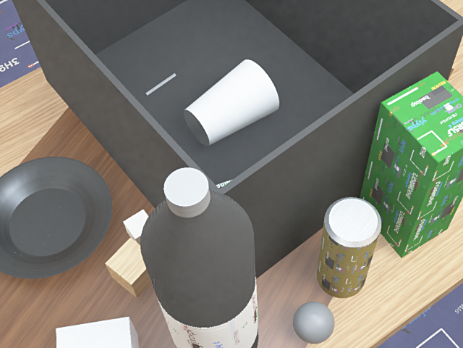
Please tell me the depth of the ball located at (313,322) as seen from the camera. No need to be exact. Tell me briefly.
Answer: Close to 68cm.
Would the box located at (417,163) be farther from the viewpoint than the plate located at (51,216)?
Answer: No.
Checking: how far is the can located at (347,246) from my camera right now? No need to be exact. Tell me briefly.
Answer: Maybe 63cm.
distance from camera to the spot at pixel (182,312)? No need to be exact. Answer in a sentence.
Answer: The spot at pixel (182,312) sits about 55cm away.
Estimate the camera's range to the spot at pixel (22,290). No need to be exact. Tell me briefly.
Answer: 76cm from the camera.
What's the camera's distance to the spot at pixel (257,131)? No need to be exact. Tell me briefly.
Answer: Looks like 86cm.
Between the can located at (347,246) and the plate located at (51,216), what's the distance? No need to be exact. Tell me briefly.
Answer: ~37cm
